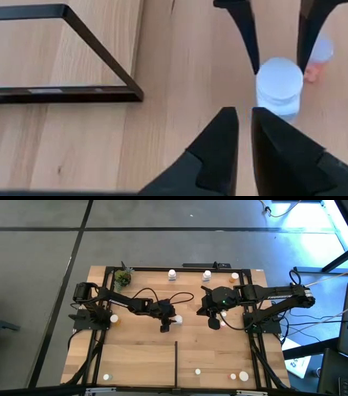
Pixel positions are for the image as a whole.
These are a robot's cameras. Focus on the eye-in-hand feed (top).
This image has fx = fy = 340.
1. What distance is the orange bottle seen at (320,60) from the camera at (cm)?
Maybe 30.1 cm.
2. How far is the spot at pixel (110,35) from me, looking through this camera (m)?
It's about 0.378 m away.
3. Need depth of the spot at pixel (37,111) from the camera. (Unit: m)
Somewhere near 0.414 m.
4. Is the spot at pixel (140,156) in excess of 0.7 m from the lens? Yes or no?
no
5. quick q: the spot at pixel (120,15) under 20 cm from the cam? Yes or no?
no
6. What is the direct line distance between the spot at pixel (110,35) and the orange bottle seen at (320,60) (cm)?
Around 22.1 cm, point to point.
